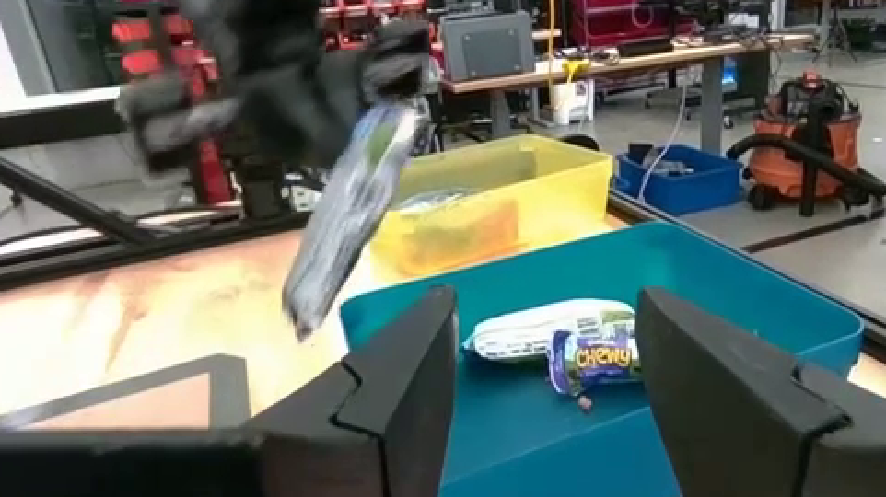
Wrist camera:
For the arm to point straight at the blue wrapper @ [592, 361], its up/down shift in the gripper's own frame is 17.0cm down.
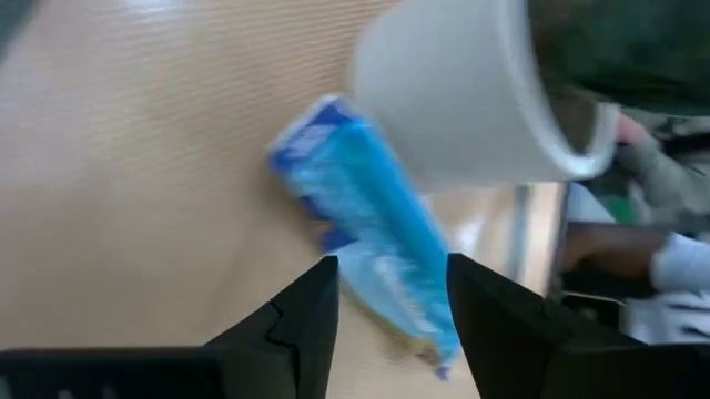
For the arm to point straight at the blue wrapper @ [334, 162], its up/down shift in the gripper's own frame is 2.8cm up.
